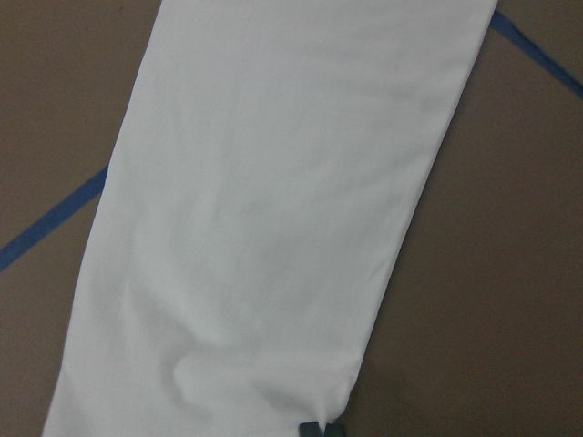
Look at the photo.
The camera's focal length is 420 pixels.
Could you work out the distance between the spot at x=326, y=308 and the spot at x=480, y=164? Use centimetres. Reply in plain English. My estimate is 10.1 cm.
Could you work out the distance between the spot at x=199, y=164 and the spot at x=553, y=216? Use centimetres. Reply in plain English. My estimate is 17.0 cm.
Could you work out the distance between the spot at x=223, y=15 and the spot at x=542, y=36? Use centimetres. Reply in plain English. My estimate is 17.2 cm.
